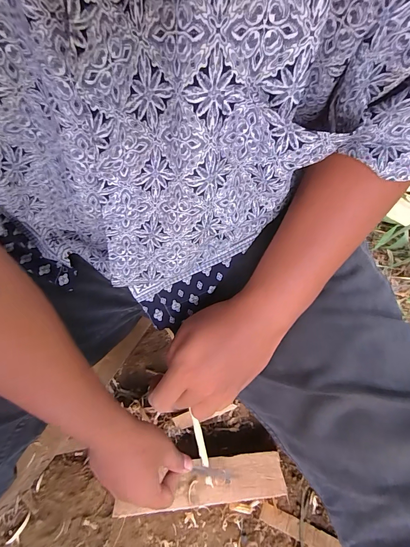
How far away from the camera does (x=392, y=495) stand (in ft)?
0.89

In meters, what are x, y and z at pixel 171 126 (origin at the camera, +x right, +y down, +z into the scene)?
(-0.021, -0.092, 0.195)

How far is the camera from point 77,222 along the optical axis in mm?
266

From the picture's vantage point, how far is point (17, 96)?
0.19 m

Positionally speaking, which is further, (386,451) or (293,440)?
(293,440)

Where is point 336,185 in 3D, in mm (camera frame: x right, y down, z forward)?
(111, -75, 262)

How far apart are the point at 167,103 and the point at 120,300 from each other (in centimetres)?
25.3

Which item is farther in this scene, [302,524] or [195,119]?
[302,524]

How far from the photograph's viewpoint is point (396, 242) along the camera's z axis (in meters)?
0.56

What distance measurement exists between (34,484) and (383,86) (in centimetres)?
64.0

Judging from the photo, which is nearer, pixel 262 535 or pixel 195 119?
pixel 195 119

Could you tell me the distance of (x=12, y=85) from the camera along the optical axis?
0.18 meters

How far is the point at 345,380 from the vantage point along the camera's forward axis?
287mm

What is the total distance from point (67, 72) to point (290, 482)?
20.78 inches

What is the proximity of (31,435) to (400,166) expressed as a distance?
1.601ft

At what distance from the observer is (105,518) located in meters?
0.44

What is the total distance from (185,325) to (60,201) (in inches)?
6.38

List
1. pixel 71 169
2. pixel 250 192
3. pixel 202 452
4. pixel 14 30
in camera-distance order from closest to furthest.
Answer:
pixel 14 30, pixel 71 169, pixel 250 192, pixel 202 452

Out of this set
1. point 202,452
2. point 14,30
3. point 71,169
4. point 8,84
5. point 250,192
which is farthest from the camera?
point 202,452

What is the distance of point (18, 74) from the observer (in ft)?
0.57

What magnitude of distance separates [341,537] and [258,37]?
461mm

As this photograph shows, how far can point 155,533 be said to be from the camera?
1.416ft

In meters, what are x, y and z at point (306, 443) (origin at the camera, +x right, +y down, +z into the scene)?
(0.106, 0.177, 0.324)
